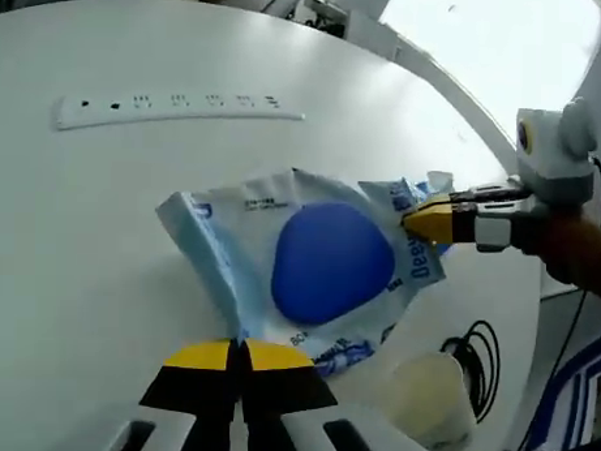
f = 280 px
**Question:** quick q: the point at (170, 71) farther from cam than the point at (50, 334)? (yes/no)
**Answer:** yes

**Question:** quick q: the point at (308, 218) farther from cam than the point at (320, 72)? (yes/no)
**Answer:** no

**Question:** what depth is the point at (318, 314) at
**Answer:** about 14.2 cm

